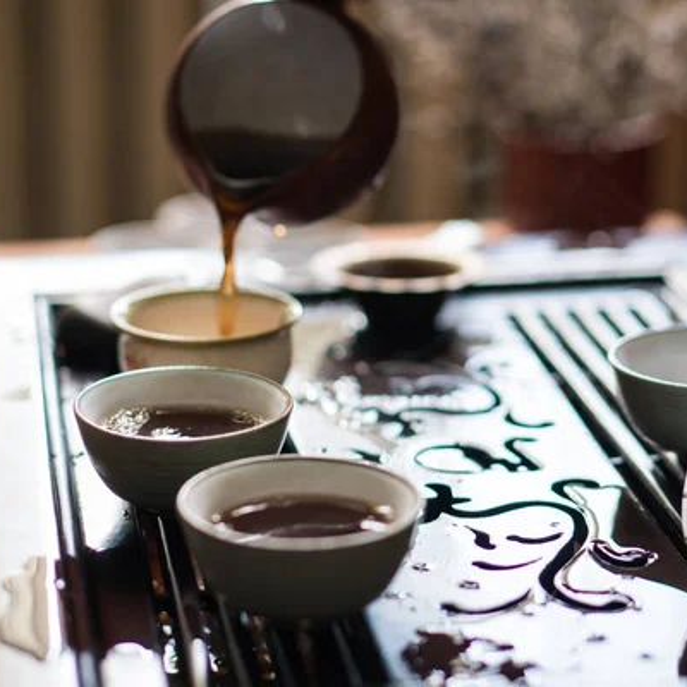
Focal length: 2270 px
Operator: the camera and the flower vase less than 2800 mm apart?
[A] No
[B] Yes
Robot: [B] Yes
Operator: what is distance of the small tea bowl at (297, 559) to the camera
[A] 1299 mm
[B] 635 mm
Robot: [B] 635 mm
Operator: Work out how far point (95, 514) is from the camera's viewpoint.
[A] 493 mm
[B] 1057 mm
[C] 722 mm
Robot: [C] 722 mm
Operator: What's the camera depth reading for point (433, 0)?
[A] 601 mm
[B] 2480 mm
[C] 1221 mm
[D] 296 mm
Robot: [C] 1221 mm
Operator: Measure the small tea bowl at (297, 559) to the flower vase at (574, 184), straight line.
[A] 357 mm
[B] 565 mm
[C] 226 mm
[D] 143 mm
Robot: [B] 565 mm
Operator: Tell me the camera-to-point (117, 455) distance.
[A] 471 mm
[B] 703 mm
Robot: [B] 703 mm
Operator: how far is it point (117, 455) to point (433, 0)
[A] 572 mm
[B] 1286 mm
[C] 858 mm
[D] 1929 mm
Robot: [A] 572 mm
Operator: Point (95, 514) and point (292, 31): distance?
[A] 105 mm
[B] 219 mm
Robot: [B] 219 mm
